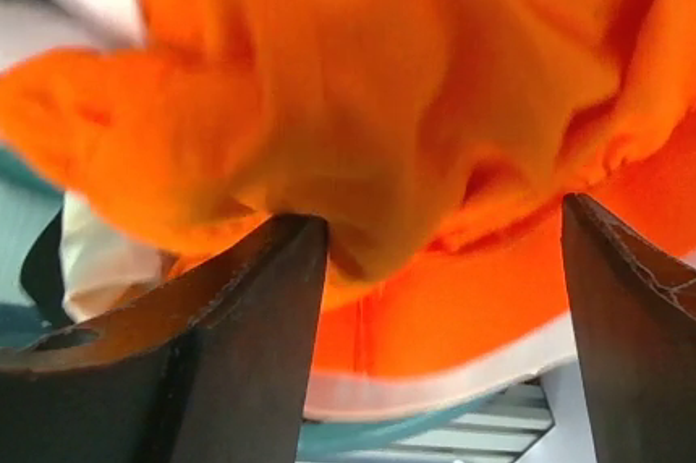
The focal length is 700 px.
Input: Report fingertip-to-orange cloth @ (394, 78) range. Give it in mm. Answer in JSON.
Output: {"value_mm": 35}
